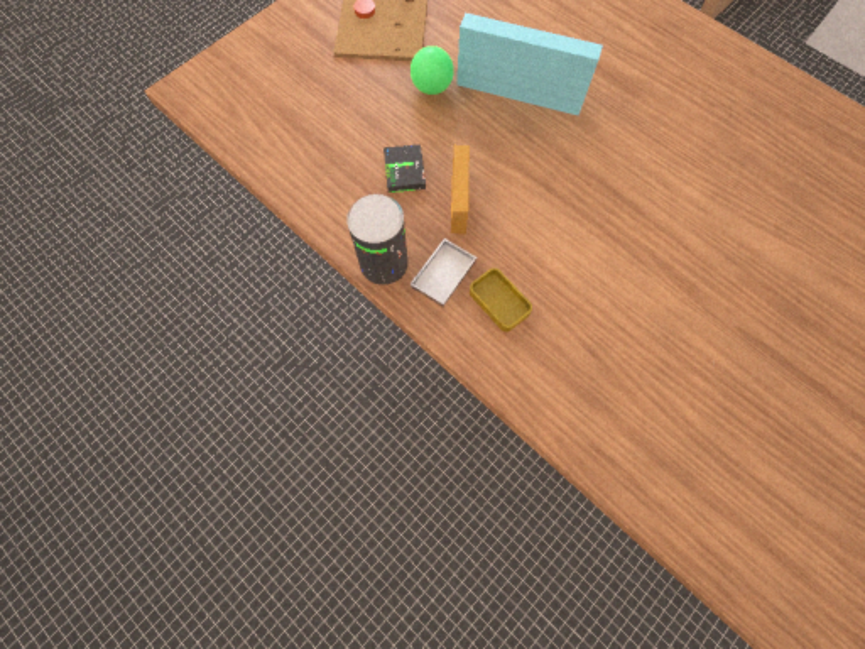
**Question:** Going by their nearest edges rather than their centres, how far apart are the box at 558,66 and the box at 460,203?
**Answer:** ~0.151 m

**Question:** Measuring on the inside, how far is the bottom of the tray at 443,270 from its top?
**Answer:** ~0.008 m

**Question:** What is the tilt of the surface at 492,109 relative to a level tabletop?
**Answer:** ~0 degrees

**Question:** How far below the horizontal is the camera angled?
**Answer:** ~69 degrees

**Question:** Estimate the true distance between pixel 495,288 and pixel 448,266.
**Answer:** ~0.071 m

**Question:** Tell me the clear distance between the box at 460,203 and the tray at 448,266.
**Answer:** ~0.016 m

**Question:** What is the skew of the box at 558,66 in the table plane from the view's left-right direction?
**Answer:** ~18 degrees

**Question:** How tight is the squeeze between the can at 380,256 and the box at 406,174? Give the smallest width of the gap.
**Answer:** ~0.083 m

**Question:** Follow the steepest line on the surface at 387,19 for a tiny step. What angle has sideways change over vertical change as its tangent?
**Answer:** ~88 degrees

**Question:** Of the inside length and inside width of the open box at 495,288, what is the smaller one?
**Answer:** ~0.044 m

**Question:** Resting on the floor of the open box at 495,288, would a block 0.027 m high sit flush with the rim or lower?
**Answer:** no

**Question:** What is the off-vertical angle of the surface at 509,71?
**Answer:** ~0 degrees

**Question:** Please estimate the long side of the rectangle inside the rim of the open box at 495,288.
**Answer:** ~0.074 m

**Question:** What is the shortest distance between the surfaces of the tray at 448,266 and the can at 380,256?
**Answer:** ~0.017 m

